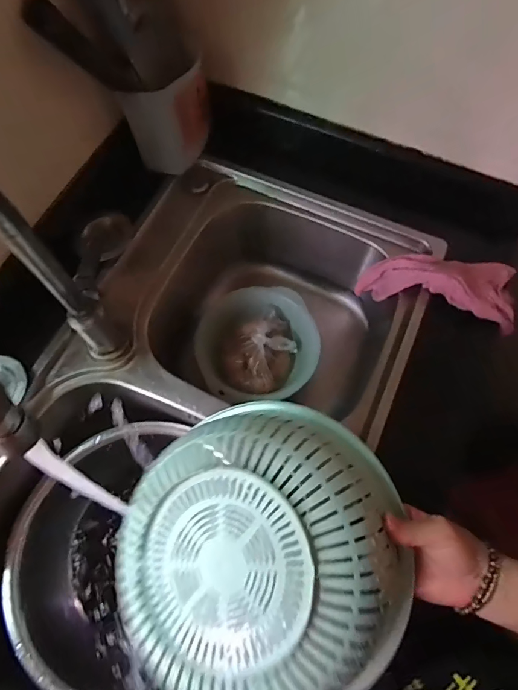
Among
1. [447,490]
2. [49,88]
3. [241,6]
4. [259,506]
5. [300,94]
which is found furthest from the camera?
[447,490]

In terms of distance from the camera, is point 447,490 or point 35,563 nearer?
point 35,563

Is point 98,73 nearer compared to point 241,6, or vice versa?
point 98,73

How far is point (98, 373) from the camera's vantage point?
53.3 cm

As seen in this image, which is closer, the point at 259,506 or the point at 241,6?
the point at 259,506

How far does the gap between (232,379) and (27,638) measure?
415mm

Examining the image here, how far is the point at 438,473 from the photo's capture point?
99.1cm

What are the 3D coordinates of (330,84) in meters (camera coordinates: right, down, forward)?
(0.106, -0.388, 0.616)

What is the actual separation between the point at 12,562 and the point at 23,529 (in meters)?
0.038

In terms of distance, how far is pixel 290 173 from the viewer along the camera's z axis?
727 millimetres

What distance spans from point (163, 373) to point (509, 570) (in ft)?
1.364

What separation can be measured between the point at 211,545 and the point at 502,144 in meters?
0.689

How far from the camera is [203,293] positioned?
68.0cm

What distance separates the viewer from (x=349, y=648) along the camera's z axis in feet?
0.943

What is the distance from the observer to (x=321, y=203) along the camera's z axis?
634 mm

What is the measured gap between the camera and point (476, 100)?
59.2 cm

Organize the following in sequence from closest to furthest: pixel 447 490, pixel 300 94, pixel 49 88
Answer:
1. pixel 49 88
2. pixel 300 94
3. pixel 447 490

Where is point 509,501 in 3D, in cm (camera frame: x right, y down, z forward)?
(56.3, 35.2, 93.3)

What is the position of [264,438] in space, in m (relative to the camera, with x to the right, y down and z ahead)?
(0.005, 0.078, 0.344)

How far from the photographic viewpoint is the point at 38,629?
49.1 centimetres

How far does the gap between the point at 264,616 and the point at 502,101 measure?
0.706 meters

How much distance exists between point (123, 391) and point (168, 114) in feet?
1.231

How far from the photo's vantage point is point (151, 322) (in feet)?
1.875
